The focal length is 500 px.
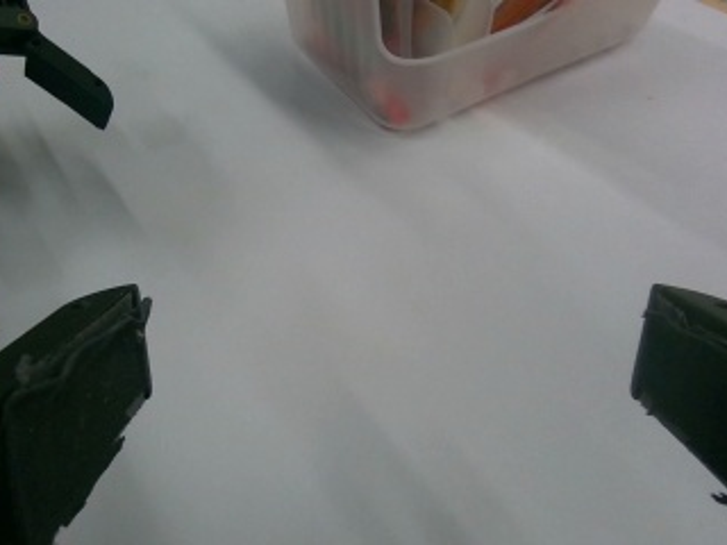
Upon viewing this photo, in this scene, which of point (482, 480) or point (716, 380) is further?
point (482, 480)

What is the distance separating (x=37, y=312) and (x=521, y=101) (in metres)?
0.281

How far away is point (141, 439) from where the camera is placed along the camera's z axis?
18.0 cm

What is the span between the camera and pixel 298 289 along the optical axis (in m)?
0.219

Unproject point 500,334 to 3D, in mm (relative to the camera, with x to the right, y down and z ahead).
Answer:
(57, 26, 206)

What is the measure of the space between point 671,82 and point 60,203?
0.364 m

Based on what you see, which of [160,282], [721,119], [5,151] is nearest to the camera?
[160,282]

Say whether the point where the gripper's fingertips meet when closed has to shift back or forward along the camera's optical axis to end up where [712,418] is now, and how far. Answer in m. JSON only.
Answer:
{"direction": "back", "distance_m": 0.039}

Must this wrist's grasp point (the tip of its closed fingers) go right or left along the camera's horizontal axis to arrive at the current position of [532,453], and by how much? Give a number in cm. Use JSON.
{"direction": "right", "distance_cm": 5.5}

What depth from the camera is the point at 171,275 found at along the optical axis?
0.222 meters

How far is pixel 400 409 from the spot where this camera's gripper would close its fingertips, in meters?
0.088

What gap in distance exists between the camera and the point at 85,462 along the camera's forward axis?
65 mm

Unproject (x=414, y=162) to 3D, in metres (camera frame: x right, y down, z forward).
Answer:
(0.027, -0.059, 0.267)

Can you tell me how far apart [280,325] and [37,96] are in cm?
23.2

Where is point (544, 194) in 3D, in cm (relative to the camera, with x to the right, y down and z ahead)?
(9.2, -4.0, 25.5)

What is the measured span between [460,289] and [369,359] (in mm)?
53

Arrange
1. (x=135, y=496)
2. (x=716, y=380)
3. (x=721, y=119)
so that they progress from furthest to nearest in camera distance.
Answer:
(x=721, y=119)
(x=135, y=496)
(x=716, y=380)

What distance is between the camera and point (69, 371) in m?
0.063

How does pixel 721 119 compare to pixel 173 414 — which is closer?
pixel 173 414

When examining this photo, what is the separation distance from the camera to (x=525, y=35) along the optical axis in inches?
10.25

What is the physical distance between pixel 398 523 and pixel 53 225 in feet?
0.691

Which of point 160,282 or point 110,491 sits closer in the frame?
point 110,491

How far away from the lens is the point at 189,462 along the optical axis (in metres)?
0.176

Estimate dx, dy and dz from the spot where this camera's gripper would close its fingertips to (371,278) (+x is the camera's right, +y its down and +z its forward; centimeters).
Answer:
(-0.1, -0.4, 11.0)

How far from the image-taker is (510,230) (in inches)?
9.43

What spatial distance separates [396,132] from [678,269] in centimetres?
15.6

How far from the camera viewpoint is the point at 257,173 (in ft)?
0.856
